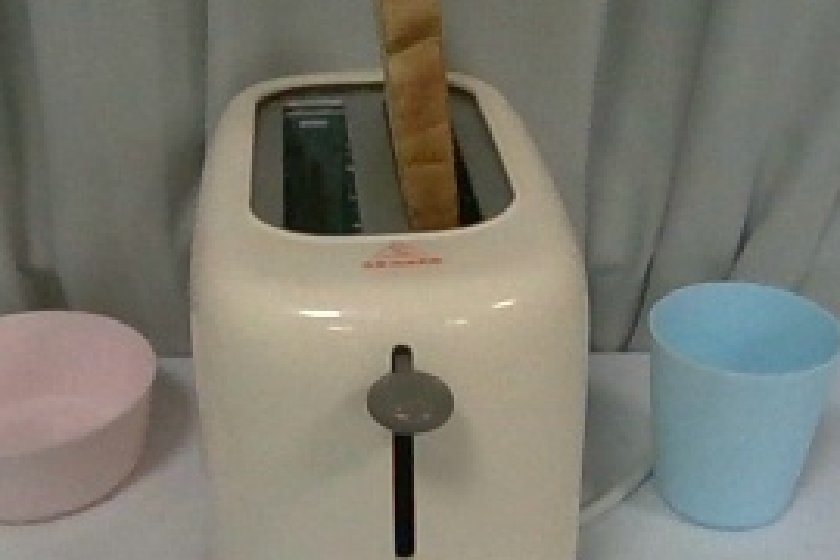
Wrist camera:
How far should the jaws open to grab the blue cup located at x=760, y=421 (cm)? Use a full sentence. The blue cup located at x=760, y=421 is roughly 6 cm across.
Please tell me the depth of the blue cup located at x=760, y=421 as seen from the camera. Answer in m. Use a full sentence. In this image, the depth of the blue cup located at x=760, y=421 is roughly 0.47 m.
